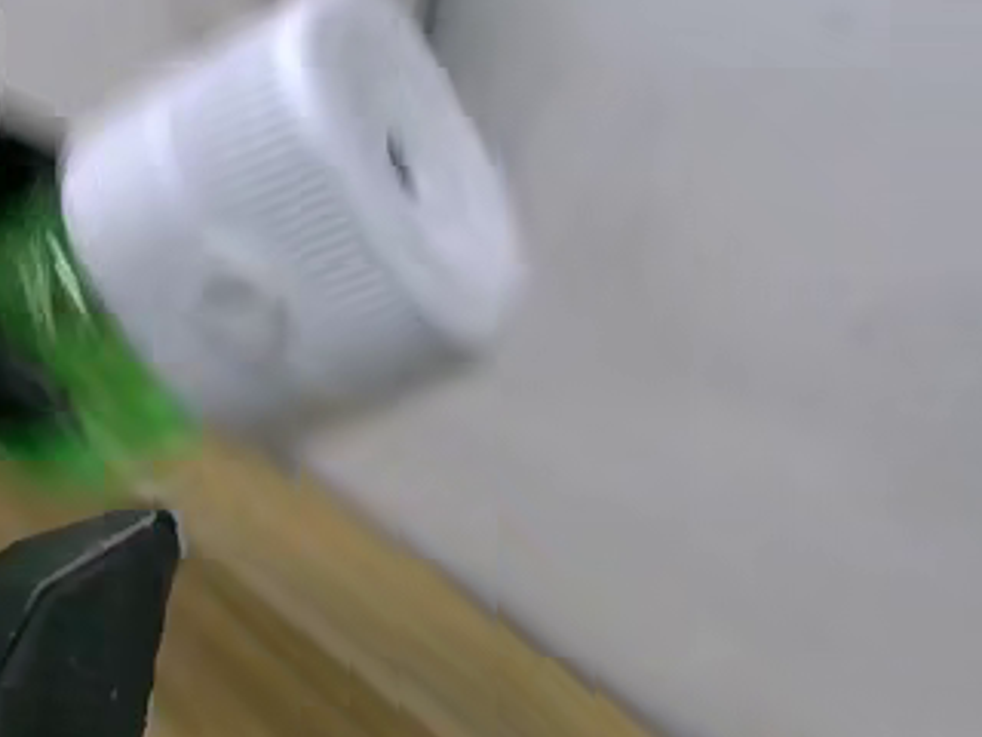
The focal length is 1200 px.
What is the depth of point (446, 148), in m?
0.18
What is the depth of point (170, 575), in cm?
10.2
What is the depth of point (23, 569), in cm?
8.6
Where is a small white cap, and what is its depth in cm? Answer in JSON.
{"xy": [289, 219], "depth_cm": 15.2}
